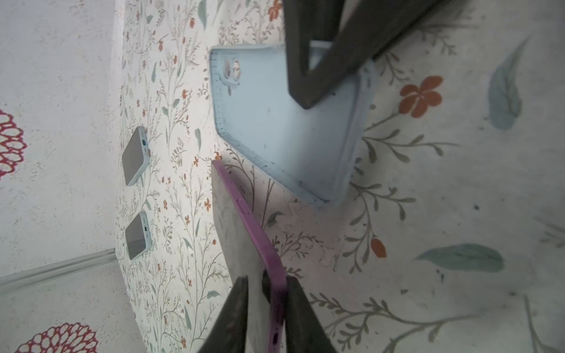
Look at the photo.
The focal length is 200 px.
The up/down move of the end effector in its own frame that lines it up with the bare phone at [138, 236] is 8.1 in down.
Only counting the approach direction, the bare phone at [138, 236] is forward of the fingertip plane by 10.2 in.
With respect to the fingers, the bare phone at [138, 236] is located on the left.
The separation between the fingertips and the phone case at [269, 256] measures 0.7 in.
